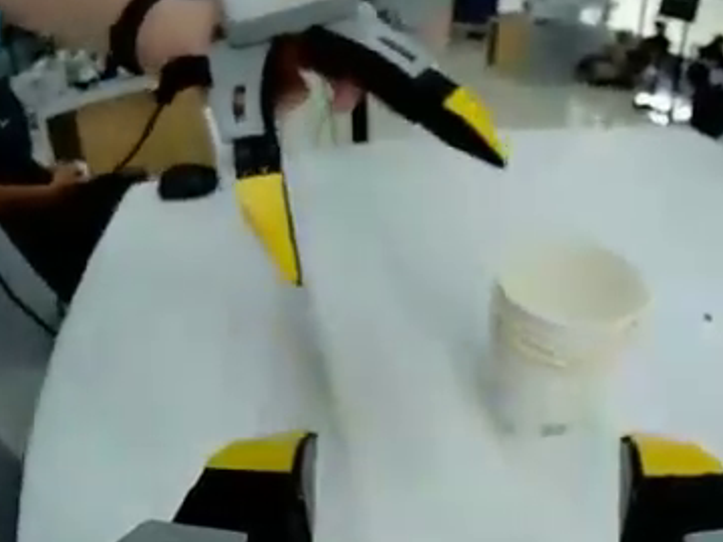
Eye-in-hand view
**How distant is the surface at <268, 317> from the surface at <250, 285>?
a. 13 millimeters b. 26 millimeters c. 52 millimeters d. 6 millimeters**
c

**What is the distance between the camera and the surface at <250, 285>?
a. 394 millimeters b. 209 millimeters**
a

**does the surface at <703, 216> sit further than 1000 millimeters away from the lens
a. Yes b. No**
b

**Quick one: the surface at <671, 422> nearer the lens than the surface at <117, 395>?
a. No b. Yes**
b

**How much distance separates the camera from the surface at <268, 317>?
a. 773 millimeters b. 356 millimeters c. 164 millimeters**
b

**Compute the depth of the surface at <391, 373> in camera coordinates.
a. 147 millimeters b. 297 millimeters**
b

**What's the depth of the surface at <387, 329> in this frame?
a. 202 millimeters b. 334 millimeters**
b

